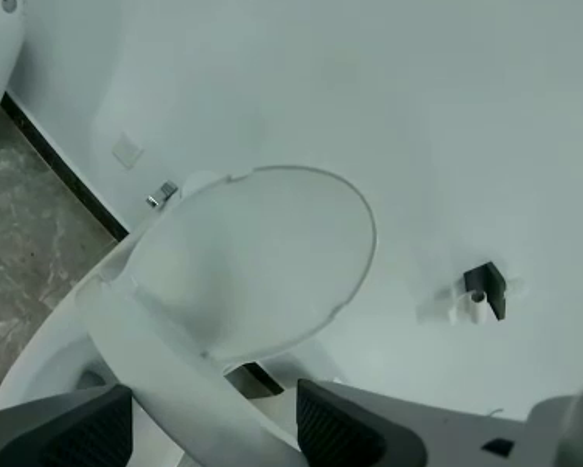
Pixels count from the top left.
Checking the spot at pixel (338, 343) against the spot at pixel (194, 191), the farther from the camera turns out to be the spot at pixel (338, 343).
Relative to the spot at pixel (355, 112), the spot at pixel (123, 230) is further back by 185mm.
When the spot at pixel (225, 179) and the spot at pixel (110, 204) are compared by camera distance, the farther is the spot at pixel (110, 204).
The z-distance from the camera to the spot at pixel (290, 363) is 1000mm.
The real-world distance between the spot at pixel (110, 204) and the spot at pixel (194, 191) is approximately 624mm.
